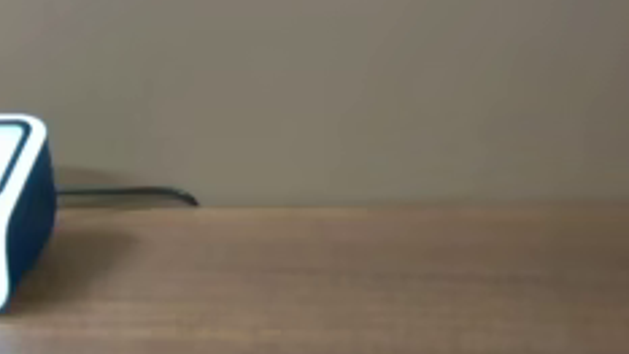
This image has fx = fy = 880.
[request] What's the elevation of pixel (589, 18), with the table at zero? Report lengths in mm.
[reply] ~124 millimetres
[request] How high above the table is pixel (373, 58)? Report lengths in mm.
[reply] ~104 millimetres
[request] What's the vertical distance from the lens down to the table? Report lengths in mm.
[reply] ~257 millimetres
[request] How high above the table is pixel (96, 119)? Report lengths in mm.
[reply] ~69 millimetres
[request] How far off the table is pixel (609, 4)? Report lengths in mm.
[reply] ~131 millimetres
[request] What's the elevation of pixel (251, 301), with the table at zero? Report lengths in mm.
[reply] ~0 millimetres
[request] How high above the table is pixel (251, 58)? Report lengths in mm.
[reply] ~108 millimetres
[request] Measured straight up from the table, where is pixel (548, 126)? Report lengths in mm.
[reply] ~53 millimetres
